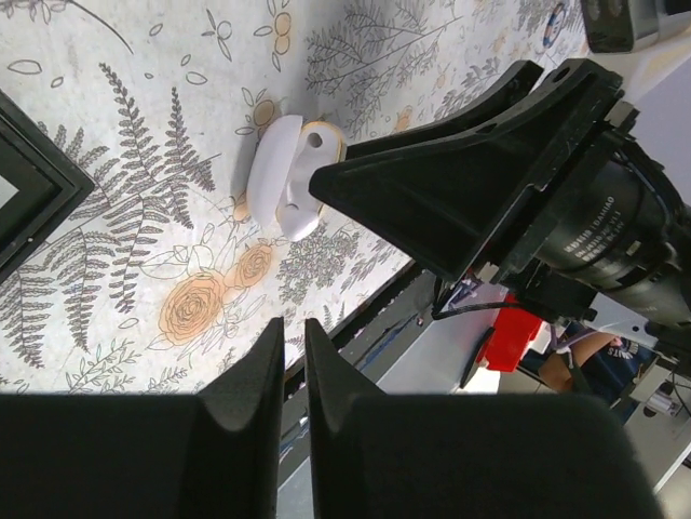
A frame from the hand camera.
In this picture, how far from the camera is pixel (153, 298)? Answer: 20.0cm
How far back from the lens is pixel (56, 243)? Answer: 15.2cm
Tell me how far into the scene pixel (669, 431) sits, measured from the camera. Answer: 96.7cm
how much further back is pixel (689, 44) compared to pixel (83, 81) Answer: 6.0cm
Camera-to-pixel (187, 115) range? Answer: 17.3cm
